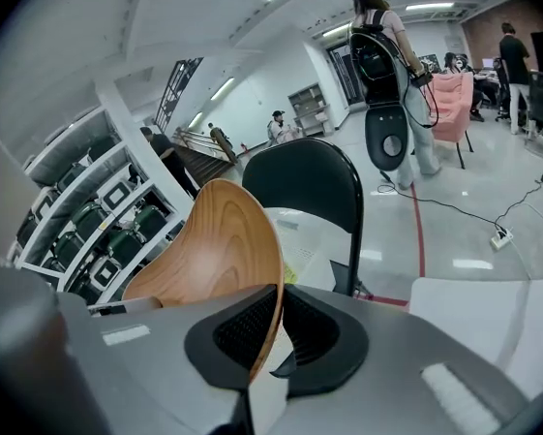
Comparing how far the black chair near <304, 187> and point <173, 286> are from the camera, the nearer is point <173, 286>.
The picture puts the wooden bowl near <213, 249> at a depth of 197 millimetres.
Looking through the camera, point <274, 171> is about 408 millimetres away.
